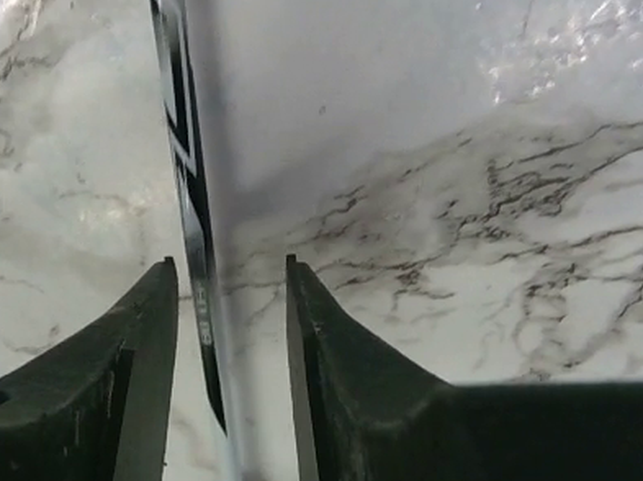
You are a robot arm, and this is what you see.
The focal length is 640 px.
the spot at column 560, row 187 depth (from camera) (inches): 5.9
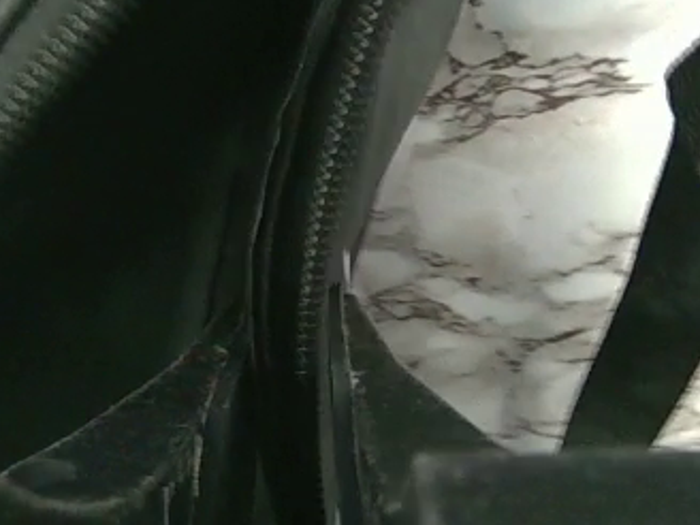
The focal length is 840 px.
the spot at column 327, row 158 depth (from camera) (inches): 4.8
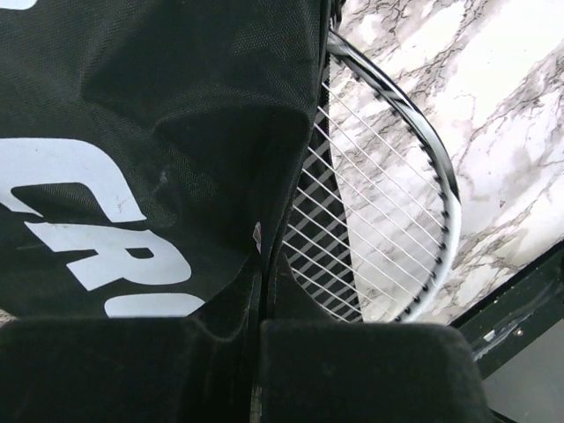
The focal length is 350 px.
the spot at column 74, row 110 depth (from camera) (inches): 7.5
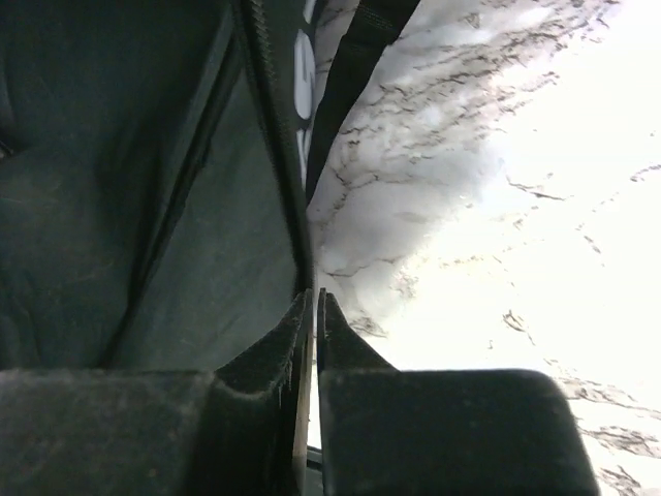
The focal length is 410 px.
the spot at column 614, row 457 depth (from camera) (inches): 8.2
